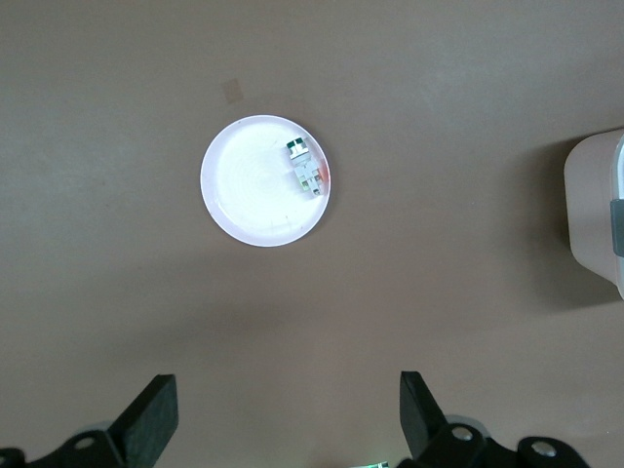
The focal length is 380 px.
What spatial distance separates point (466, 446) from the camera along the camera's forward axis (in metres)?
0.098

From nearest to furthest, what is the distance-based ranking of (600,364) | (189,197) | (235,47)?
(235,47)
(189,197)
(600,364)

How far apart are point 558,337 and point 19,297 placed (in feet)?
2.820

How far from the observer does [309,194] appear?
1.813 ft

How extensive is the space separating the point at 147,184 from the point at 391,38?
1.326ft

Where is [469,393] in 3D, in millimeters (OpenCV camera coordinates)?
(253, 254, 615)

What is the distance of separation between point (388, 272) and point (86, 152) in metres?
0.483

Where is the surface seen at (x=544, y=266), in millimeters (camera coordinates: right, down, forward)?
(348, 43, 569)

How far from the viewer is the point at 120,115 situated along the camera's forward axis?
539mm

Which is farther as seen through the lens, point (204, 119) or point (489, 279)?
point (489, 279)

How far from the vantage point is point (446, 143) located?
1.762ft

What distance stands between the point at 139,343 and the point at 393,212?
45.4cm

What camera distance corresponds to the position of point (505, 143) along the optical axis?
535 mm

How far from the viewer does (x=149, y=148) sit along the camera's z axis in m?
0.548

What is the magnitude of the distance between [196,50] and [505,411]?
735mm

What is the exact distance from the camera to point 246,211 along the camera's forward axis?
560 millimetres

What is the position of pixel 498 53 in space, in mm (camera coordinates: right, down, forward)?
(251, -253, 512)

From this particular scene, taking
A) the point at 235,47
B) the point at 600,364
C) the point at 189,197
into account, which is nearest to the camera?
the point at 235,47

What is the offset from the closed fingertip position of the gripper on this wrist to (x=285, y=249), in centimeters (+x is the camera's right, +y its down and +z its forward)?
(-3.5, -4.6, 40.9)

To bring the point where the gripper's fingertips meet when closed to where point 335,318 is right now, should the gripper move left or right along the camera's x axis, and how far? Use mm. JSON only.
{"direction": "right", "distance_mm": 43}

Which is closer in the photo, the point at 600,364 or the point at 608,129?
the point at 608,129

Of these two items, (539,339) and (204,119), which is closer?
(204,119)

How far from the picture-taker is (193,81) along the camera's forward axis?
0.528m

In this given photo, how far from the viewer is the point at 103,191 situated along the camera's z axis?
0.562 metres

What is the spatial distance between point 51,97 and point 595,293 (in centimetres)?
86.0

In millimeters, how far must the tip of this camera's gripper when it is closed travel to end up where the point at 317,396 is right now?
499

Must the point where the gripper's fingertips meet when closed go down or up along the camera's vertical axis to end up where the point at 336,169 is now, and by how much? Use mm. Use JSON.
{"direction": "up", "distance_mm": 162}
